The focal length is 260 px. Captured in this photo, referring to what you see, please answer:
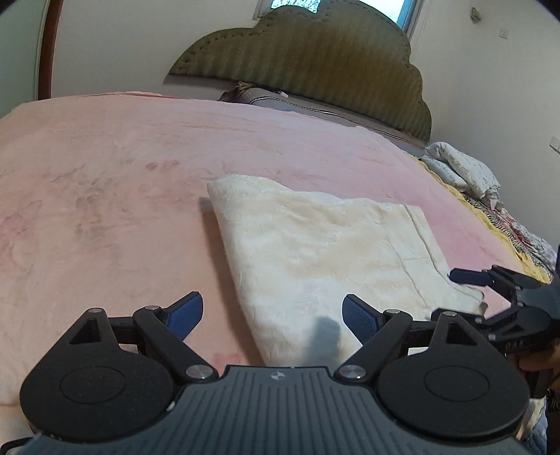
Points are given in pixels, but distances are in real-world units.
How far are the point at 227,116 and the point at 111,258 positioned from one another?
472 mm

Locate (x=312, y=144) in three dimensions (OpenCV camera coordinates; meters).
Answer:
(0.077, -0.206, 0.554)

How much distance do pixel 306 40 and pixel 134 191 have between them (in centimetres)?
148.0

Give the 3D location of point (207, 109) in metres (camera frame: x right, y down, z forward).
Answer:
(-0.165, -0.300, 0.549)

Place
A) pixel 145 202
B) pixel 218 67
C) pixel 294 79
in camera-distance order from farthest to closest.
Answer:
pixel 294 79 → pixel 218 67 → pixel 145 202

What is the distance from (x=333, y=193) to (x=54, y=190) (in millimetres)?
383

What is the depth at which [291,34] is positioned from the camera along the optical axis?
3.783ft

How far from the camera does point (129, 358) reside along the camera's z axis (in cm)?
6.1

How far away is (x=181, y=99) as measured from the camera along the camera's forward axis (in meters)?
0.570

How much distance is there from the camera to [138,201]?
24.7 centimetres

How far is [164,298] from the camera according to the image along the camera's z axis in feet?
0.571

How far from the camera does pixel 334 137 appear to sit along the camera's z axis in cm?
66.5

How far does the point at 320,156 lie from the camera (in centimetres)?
50.9

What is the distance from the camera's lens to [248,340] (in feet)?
0.542

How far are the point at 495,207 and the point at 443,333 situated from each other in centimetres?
137.7

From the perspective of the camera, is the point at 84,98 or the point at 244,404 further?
the point at 84,98

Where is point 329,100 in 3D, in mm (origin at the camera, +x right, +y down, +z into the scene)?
(339, -886, 1518)

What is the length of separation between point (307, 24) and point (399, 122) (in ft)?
3.545

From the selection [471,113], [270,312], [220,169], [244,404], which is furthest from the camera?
[471,113]

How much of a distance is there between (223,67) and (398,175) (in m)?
1.127

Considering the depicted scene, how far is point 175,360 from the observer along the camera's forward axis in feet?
0.217

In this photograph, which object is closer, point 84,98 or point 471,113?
point 84,98

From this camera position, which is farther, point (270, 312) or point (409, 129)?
point (409, 129)
